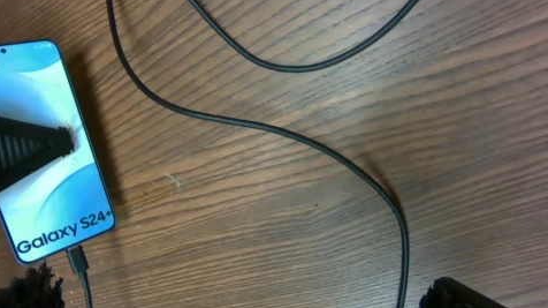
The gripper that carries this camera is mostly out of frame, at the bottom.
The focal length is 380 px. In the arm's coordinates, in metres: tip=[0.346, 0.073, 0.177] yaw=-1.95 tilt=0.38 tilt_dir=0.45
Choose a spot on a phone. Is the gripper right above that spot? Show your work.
Phone: at (8, 80)
Where the gripper would land: (323, 165)
Error right in the image ≈ -0.220 m
Error up in the image ≈ 0.060 m
Image right, in the arm's axes = (cos(yaw), sin(yaw)) = (cos(-1.95), sin(-1.95)) = (-0.370, -0.929)
Image up, in the arm's axes = (-sin(yaw), cos(yaw)) = (0.929, -0.370)
Move = error right × image right + error up × image up = -0.220 × (-0.370, -0.929) + 0.060 × (0.929, -0.370) = (0.137, 0.182) m
New position = tip + move = (0.346, 0.073) + (0.137, 0.182) = (0.483, 0.255) m
Distance to move = √(0.137² + 0.182²) = 0.228 m
Lined up (within 0.02 m)? 0.228 ≥ 0.02, so no
